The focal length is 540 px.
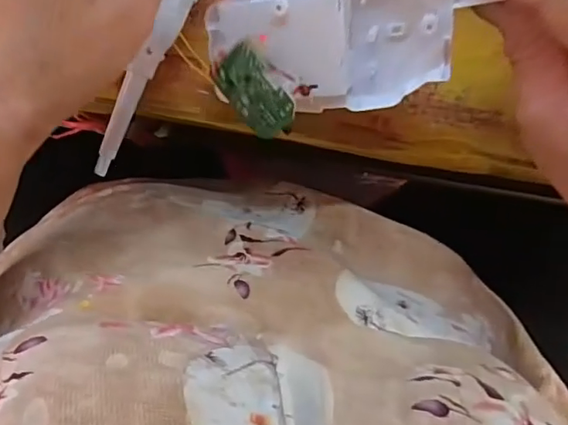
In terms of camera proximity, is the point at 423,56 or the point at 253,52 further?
the point at 423,56

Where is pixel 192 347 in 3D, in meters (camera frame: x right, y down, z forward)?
(-0.037, 0.053, 0.202)

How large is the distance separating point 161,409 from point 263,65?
0.152 metres

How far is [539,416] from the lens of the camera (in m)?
0.211

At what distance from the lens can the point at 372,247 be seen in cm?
32.5

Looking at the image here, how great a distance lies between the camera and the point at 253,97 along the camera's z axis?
0.255 m

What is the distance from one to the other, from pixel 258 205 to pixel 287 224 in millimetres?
22

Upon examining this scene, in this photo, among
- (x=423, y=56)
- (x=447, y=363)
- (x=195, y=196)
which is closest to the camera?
(x=447, y=363)

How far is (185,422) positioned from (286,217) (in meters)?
0.182

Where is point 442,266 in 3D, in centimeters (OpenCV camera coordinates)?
(8.5, 3.1, 31.6)

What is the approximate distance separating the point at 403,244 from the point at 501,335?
71mm

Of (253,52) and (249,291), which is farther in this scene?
(249,291)

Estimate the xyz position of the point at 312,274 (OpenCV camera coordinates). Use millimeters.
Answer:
(13, 33, 287)

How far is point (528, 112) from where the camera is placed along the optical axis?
0.240 meters

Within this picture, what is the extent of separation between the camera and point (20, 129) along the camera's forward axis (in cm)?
20.3

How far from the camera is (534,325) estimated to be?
52.3 cm

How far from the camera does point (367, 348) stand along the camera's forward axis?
0.230 m

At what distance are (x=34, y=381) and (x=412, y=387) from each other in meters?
0.139

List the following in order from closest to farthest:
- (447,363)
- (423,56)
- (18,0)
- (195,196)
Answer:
1. (18,0)
2. (447,363)
3. (423,56)
4. (195,196)

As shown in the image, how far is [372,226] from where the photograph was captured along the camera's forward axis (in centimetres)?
33.1

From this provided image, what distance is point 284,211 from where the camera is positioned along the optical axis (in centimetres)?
33.9

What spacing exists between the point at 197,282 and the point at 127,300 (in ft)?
0.119
